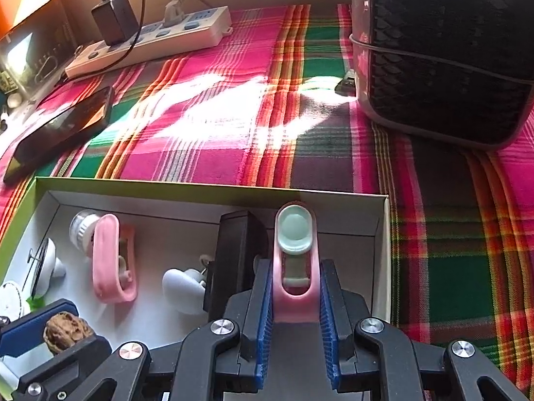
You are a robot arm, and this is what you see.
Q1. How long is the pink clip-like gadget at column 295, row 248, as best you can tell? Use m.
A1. 0.049 meters

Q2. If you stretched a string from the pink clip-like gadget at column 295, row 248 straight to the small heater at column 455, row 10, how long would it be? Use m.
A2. 0.133 meters

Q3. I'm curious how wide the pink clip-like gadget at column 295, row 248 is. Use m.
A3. 0.017 meters

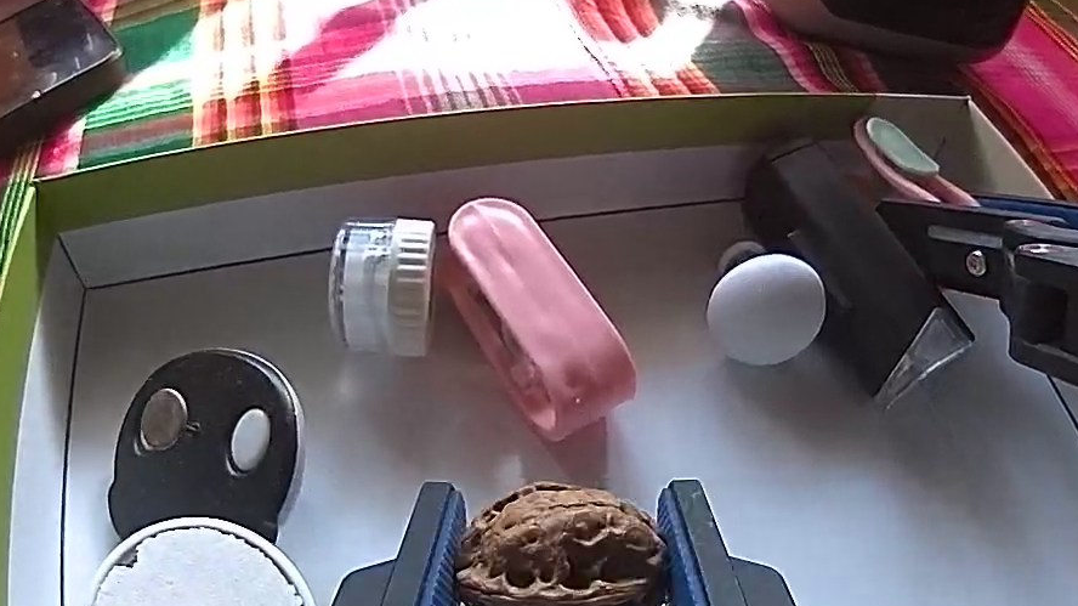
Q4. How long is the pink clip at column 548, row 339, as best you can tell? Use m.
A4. 0.049 meters

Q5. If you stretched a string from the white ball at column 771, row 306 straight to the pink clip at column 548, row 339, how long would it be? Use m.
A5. 0.050 meters

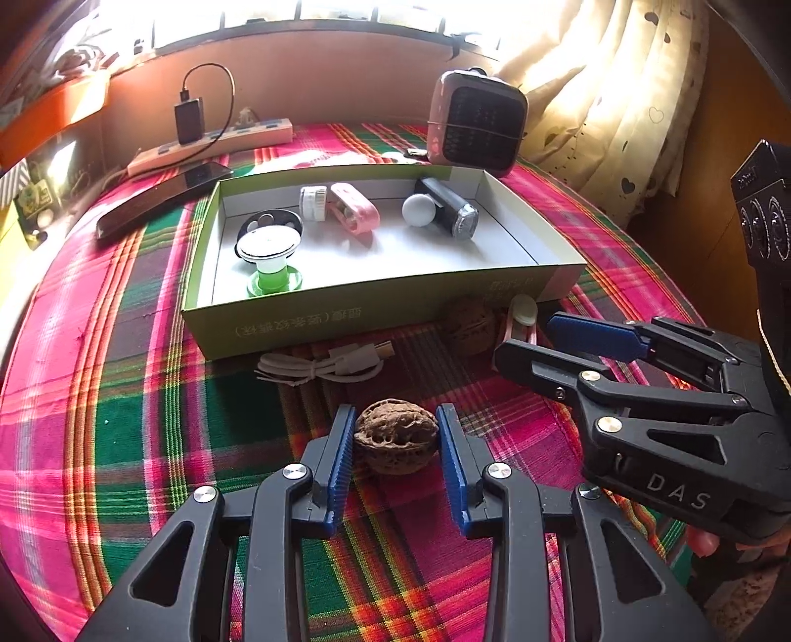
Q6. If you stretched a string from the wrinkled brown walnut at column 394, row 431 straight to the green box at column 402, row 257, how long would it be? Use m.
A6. 0.133 meters

